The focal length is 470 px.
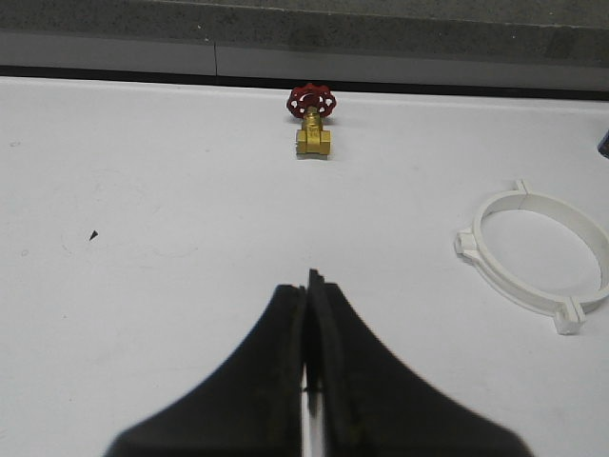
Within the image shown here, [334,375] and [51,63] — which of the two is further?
[51,63]

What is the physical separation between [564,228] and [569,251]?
0.03 metres

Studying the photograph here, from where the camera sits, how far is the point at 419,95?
568mm

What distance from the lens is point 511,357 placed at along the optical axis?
34.4cm

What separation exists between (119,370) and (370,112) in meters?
0.37

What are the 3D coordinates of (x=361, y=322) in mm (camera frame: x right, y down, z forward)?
(12, 25, 100)

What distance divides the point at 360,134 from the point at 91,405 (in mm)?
352

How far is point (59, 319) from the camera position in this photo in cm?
33.8

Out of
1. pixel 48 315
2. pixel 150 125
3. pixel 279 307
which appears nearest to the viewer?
pixel 279 307

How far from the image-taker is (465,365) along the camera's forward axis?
33.7cm

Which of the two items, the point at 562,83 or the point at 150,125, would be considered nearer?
the point at 150,125

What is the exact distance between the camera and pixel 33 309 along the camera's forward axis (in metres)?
0.34

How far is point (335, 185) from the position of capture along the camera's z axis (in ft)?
1.49

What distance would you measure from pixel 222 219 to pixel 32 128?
22.7 centimetres

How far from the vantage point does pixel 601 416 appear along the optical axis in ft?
1.05

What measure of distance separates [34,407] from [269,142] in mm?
305

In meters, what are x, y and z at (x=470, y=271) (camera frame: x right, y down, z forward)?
(0.139, 0.054, 0.395)

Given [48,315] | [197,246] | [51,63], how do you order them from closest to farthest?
1. [48,315]
2. [197,246]
3. [51,63]

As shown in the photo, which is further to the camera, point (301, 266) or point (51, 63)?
point (51, 63)

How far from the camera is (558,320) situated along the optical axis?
0.36m

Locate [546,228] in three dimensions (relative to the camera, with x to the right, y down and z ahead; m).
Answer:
(0.224, 0.019, 0.437)

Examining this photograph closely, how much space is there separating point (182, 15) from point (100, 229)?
9.30 inches

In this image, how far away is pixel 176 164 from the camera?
45.5 centimetres
